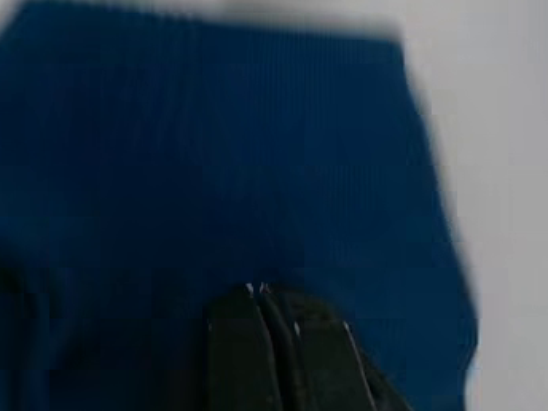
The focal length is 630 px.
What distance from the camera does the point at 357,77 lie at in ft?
0.412

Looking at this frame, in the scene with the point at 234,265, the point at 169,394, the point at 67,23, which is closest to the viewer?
the point at 169,394

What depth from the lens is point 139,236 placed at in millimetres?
98

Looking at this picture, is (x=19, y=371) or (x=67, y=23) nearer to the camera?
(x=19, y=371)

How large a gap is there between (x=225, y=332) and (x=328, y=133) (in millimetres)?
53

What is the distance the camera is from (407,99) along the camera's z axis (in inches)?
4.99

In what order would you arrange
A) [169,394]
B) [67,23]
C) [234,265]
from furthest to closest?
[67,23] → [234,265] → [169,394]

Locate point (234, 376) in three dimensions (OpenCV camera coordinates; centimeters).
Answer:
(-0.4, 1.8, 6.7)

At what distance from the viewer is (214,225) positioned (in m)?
0.101

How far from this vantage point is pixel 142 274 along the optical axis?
94mm

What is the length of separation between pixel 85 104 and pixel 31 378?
0.050m

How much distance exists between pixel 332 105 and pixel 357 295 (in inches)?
1.47

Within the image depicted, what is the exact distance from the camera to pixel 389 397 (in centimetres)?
6.9

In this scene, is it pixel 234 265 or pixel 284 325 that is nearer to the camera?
pixel 284 325

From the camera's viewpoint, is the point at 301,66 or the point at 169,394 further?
the point at 301,66

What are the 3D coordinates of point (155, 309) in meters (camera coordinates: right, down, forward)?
(-0.017, 0.015, 0.090)

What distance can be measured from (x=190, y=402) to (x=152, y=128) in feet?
0.186

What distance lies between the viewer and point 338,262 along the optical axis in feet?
0.338

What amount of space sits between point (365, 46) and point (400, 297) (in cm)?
5.4

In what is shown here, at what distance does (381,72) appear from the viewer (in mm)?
128

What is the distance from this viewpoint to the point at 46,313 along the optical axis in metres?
0.084

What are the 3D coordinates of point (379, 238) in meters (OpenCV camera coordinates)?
(0.017, 0.006, 0.108)

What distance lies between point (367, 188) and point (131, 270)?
0.043 m
